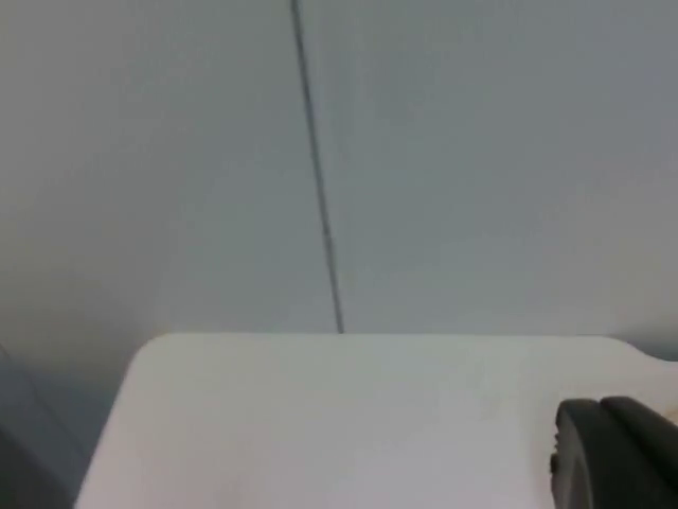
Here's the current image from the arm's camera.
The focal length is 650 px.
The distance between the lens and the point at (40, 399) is 826 millimetres.
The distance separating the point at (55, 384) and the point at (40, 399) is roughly 50 millimetres.
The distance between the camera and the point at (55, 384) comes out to 796 millimetres.
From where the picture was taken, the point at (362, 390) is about 625 millimetres away.
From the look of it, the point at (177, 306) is 662 millimetres from the camera.
